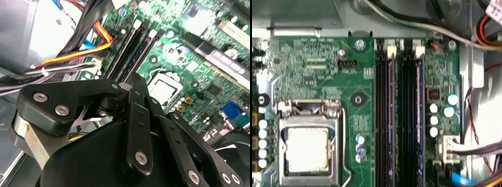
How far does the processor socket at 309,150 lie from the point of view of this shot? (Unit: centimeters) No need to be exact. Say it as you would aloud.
Twenty-two centimetres.
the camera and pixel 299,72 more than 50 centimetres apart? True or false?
False.
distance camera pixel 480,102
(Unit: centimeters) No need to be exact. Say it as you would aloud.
Twenty-five centimetres.
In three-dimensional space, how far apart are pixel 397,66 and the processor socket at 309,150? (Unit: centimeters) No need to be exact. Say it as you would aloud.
Nine centimetres.
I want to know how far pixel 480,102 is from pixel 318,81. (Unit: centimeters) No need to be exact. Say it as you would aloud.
Fourteen centimetres.
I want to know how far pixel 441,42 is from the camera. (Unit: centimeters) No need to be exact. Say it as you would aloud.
Twenty-three centimetres.
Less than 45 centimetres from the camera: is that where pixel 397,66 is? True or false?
True.
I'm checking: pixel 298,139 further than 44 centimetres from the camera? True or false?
False.
